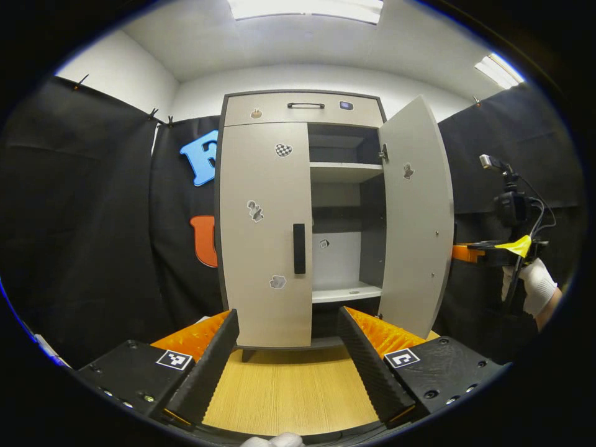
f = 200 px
depth at the point at (256, 321) (millimeters): 516
depth at the point at (231, 128) (millimeters): 491
depth at the point at (238, 356) (millimeters): 585
depth at the point at (426, 195) (millimeters): 352
